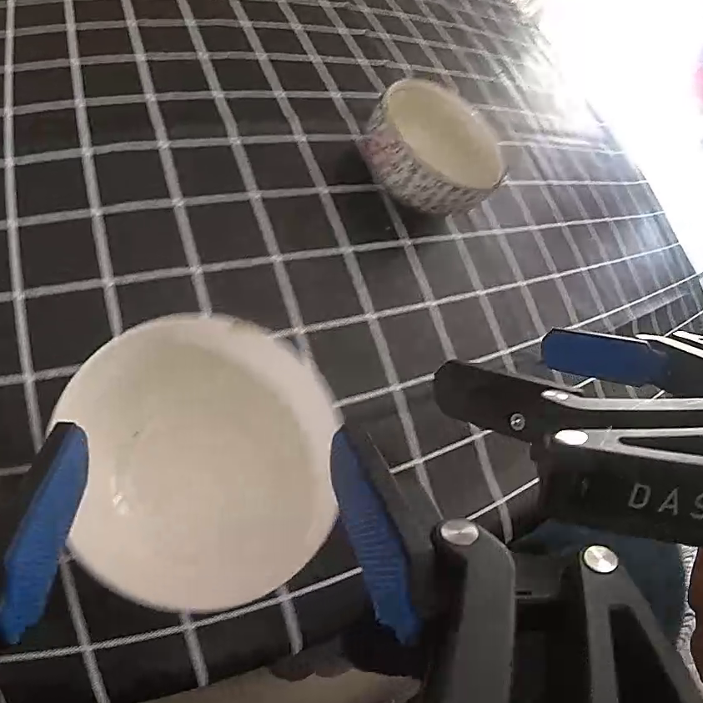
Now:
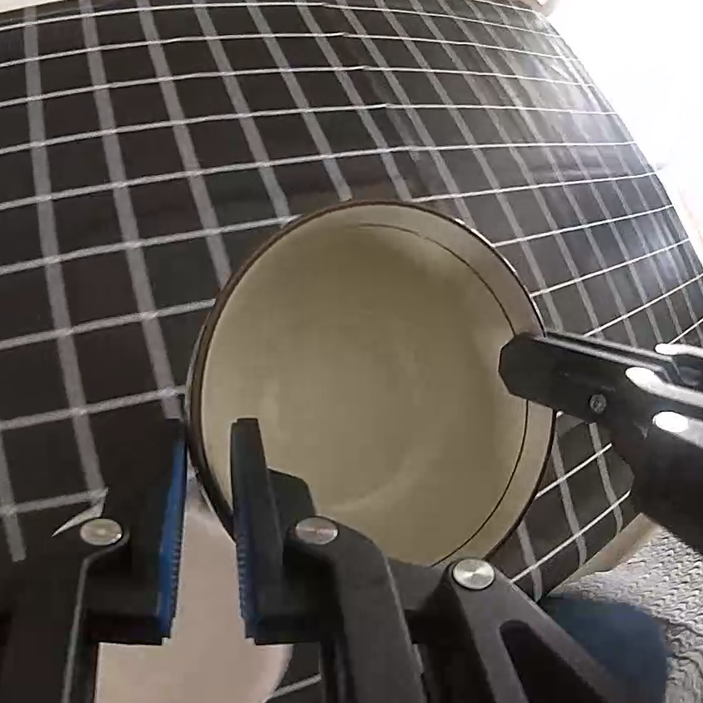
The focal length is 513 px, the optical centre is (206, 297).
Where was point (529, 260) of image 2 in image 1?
[517, 200]
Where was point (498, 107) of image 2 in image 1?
[485, 77]
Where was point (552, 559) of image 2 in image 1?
hidden
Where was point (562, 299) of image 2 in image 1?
[549, 237]
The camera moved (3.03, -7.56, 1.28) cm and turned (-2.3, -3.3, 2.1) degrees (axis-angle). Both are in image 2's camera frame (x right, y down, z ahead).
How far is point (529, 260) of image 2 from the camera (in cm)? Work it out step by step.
Same point in image 1: (517, 200)
Lens distortion: too large to triangulate
Estimated depth ≈ 32.9 cm
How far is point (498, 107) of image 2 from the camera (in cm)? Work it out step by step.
Same point in image 1: (485, 77)
Lens distortion: too large to triangulate
Estimated depth ≈ 39.5 cm
